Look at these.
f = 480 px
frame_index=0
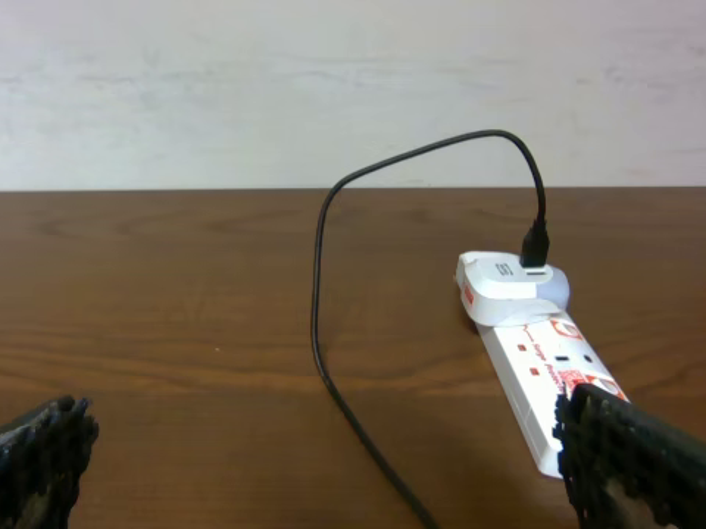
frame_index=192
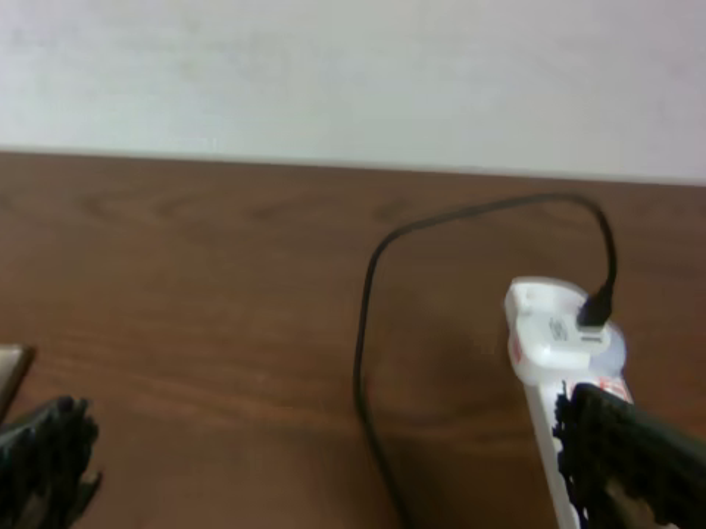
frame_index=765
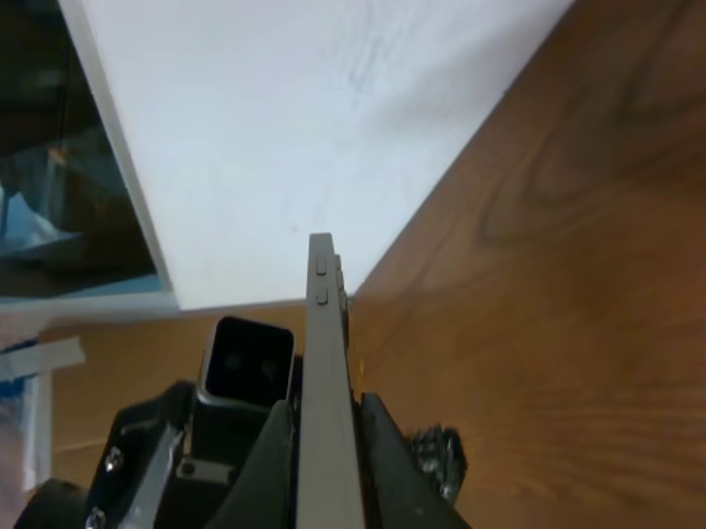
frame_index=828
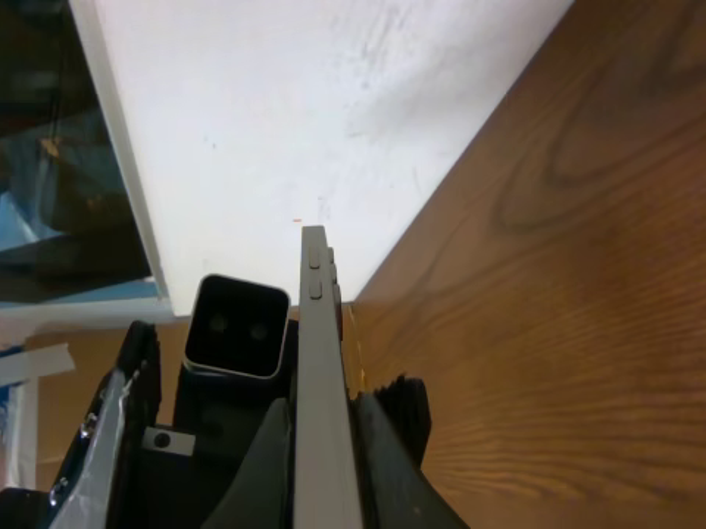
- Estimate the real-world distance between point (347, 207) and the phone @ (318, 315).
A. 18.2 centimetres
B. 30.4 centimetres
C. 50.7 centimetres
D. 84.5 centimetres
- C.
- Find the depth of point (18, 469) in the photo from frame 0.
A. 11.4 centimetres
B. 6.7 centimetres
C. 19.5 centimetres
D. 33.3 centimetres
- B.
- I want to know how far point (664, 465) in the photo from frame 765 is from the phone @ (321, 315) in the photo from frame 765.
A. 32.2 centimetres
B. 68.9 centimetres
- A.
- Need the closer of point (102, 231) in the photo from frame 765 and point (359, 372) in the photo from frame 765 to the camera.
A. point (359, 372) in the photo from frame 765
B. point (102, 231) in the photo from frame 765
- B.
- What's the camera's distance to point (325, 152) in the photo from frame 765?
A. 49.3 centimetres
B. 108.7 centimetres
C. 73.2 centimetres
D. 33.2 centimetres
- A.
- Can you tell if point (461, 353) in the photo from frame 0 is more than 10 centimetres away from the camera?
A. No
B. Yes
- B.
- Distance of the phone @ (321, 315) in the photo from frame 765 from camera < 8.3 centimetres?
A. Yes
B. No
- B.
